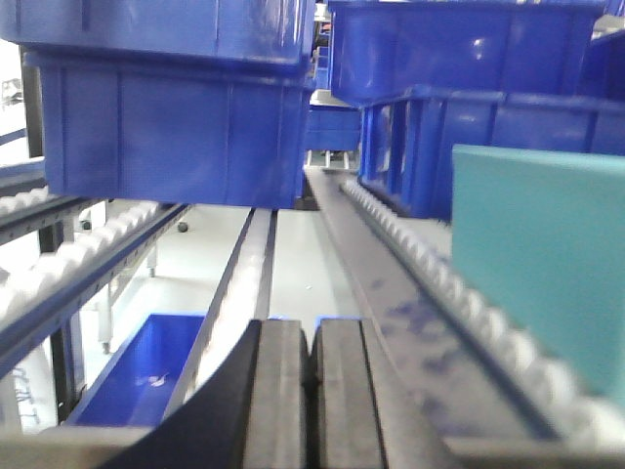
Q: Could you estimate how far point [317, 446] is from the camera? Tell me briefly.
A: From the lens, point [317, 446] is about 7.6cm away.
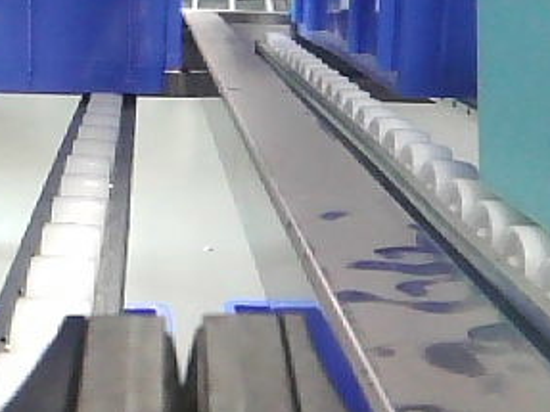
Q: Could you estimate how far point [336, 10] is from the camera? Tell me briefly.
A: From the lens, point [336, 10] is about 83.6cm away.
